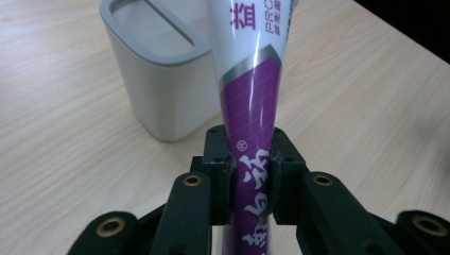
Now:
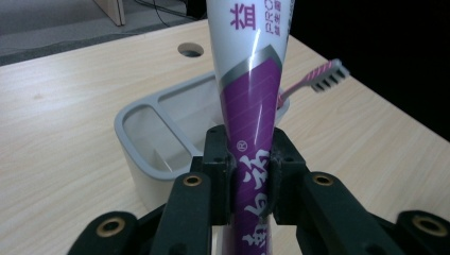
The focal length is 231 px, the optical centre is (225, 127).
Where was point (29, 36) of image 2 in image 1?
out of view
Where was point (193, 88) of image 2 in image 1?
out of view
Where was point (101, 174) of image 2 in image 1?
[93, 98]
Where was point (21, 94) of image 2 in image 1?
out of view
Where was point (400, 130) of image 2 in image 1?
[405, 54]
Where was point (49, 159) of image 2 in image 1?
[33, 84]
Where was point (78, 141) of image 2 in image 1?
[62, 66]
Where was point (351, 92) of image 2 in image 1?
[355, 18]
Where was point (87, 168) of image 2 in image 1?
[77, 92]
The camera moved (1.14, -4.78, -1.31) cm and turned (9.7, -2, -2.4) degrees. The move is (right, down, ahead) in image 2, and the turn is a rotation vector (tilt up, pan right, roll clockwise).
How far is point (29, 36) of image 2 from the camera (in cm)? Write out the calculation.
Match in image 1: out of view, so can't triangulate
Depth by eye ≈ 127.7 cm
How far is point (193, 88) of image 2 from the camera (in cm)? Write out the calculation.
Match in image 1: out of view, so can't triangulate
Depth by eye ≈ 21.8 cm
